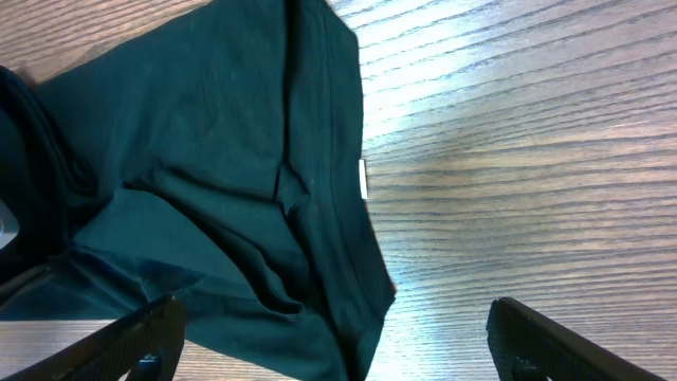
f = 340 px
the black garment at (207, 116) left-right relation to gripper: left
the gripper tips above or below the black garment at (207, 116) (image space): below
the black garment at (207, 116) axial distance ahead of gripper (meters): 0.163
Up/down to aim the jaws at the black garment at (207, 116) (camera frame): up
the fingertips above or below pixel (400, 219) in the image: below
